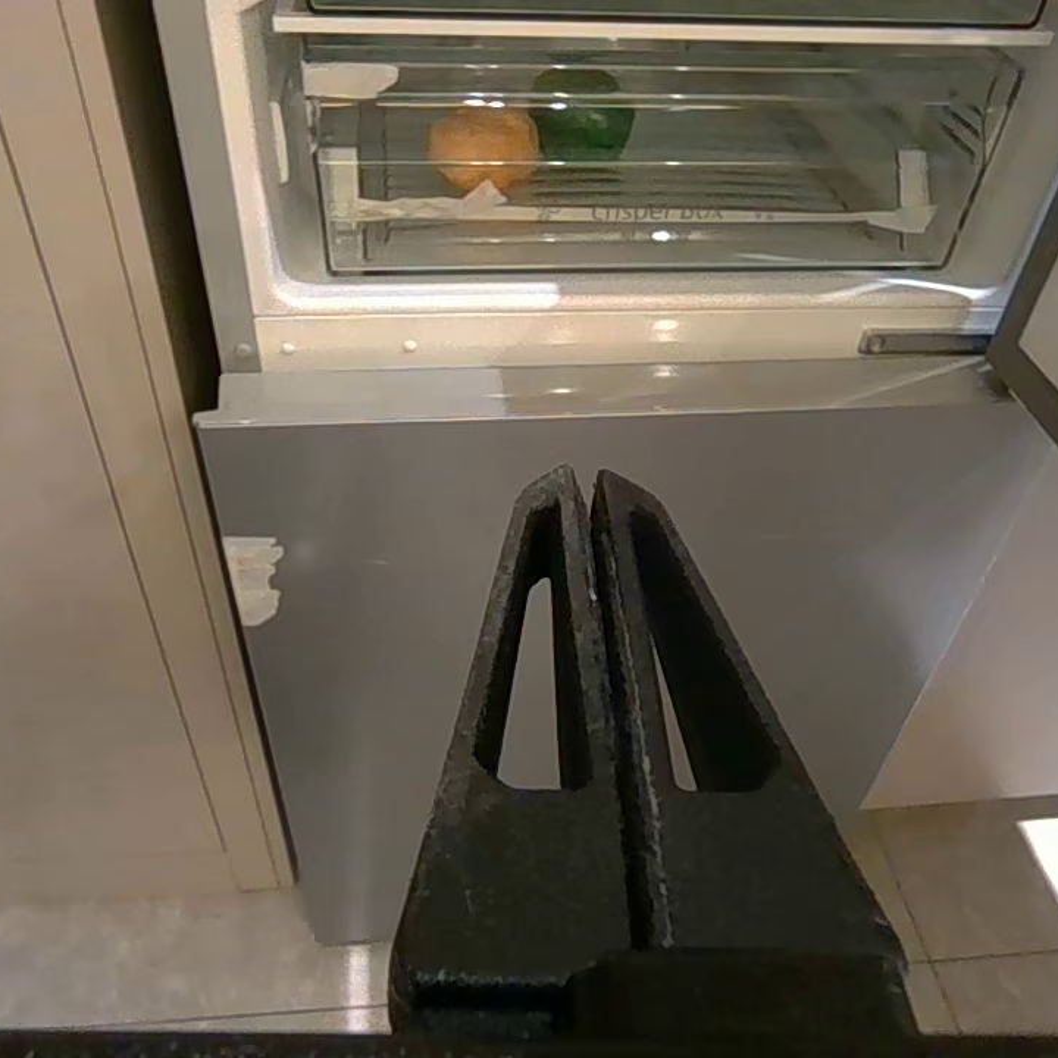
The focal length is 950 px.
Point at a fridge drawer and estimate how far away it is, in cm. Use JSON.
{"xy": [648, 229], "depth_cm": 66.9}
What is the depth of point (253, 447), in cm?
63.6
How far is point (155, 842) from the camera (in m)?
1.11
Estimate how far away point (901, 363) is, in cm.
70.4
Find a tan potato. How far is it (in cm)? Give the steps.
Location: (482, 146)
Endpoints: (428, 148), (539, 151)
Size in the image = sqrt((539 - 428)^2 + (151 - 148)^2) = 111 px
Actual size ≈ 7.3 cm
Distance = focal length * actual size / size in the image = 950 * 7.3 / 111 = 62.5 cm
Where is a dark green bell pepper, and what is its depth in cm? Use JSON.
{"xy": [584, 119], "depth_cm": 61.5}
